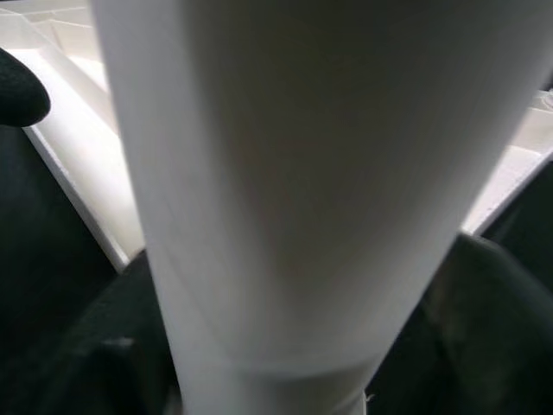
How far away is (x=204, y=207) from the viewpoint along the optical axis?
0.188ft

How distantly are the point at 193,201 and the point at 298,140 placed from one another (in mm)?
21

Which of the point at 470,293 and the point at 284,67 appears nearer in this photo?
the point at 284,67

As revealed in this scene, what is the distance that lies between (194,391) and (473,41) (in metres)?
0.07

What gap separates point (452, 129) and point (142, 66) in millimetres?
51

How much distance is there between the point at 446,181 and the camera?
61 millimetres

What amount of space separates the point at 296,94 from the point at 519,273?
56 mm

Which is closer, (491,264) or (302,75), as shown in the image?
(302,75)

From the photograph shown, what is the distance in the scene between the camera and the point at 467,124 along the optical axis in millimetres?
59

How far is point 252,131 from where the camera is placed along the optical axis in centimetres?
5.0

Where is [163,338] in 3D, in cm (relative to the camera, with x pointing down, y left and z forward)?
(2.3, 1.9, 5.9)

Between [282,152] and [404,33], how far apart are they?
0.073 ft

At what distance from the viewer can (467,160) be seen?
0.07m

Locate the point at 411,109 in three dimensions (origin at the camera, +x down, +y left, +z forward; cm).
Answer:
(-1.3, -1.9, 5.0)

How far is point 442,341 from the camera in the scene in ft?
0.22

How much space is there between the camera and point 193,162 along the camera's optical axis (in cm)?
5.6

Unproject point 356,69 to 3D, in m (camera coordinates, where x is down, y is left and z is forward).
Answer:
(-0.018, -0.011, 0.046)

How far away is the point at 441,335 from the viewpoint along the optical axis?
6.8 centimetres

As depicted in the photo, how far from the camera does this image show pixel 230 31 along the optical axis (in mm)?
46
